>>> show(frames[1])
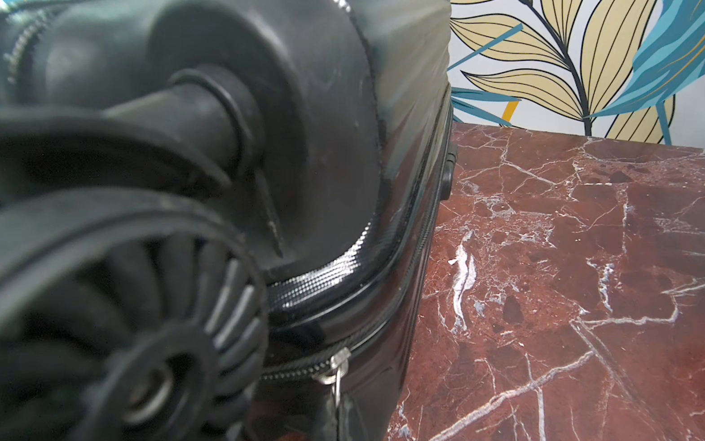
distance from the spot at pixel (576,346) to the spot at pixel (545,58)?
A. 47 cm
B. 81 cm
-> A.
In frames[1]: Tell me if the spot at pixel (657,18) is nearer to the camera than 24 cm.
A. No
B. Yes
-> A.
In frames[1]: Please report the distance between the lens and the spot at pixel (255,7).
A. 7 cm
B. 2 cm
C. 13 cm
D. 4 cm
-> A.
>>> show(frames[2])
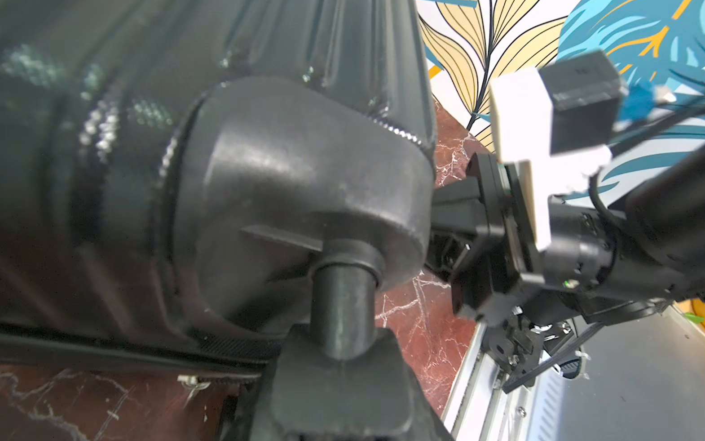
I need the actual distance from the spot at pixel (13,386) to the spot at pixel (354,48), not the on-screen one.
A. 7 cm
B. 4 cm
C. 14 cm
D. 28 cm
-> D.
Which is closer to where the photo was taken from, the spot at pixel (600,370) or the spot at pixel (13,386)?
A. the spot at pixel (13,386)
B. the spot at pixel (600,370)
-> A.
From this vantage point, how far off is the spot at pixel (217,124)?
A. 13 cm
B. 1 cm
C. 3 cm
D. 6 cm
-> D.
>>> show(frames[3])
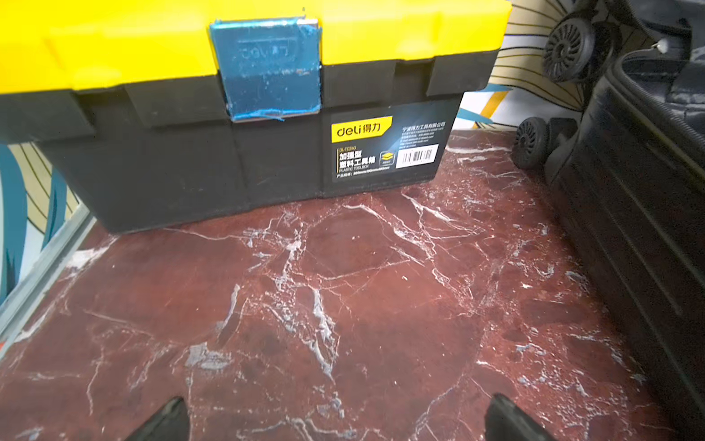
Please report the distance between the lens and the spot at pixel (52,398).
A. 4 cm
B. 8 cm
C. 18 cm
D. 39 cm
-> C.
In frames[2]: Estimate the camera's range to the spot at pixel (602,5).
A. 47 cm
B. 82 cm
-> A.
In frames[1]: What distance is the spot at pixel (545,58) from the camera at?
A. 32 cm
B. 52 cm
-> B.
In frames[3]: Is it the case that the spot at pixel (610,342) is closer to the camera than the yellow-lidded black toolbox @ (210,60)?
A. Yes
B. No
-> B.
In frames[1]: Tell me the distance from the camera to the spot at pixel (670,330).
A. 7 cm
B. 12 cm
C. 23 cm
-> C.
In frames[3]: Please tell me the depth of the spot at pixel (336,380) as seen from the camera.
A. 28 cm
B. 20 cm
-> B.
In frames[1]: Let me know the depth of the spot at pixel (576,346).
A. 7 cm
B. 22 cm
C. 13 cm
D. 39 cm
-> B.
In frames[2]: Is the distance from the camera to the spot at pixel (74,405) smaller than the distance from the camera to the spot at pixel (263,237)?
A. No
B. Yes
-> A.
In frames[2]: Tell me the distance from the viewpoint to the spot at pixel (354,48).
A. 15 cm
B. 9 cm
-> B.
